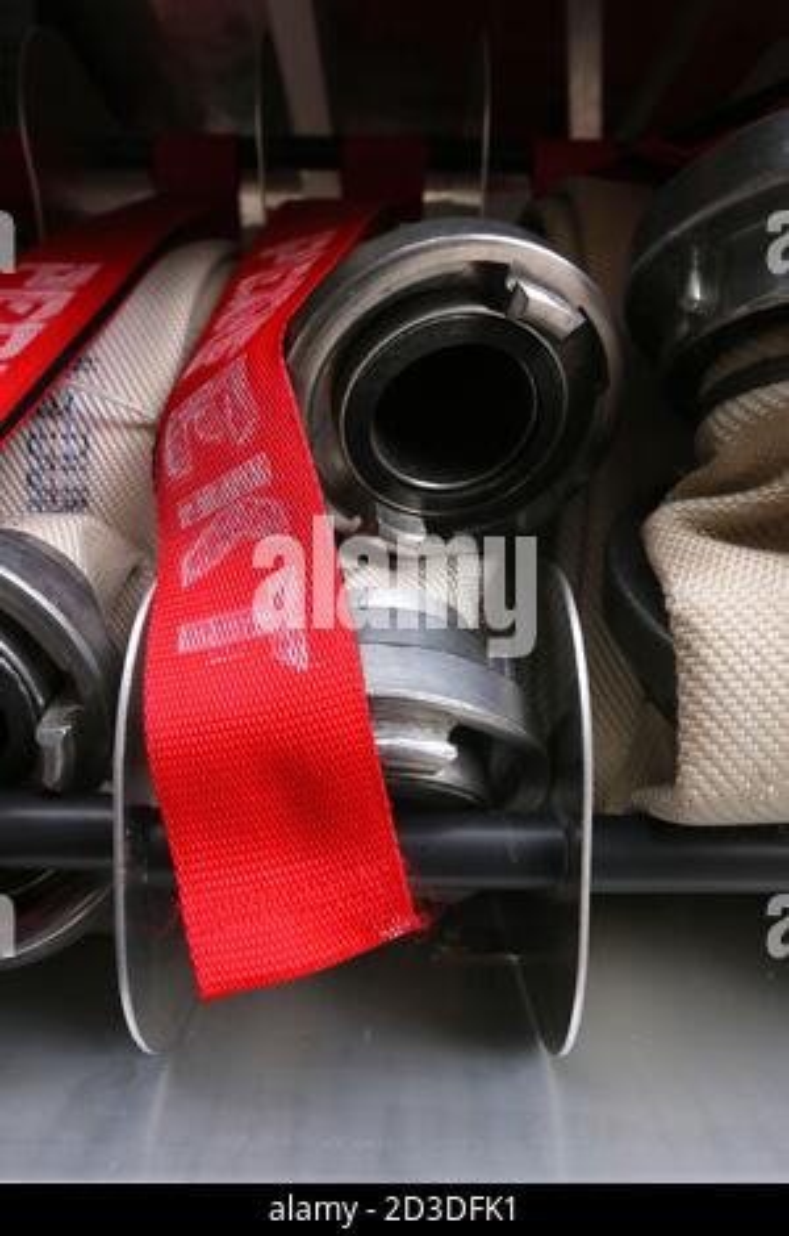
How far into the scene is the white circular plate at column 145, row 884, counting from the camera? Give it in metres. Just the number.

0.458

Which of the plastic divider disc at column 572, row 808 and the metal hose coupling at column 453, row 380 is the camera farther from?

metal hose coupling

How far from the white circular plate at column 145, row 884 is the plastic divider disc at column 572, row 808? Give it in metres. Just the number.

0.118

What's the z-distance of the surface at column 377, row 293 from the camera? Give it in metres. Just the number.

0.489

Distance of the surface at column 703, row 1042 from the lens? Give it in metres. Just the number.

0.483

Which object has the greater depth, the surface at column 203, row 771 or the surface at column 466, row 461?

surface at column 466, row 461

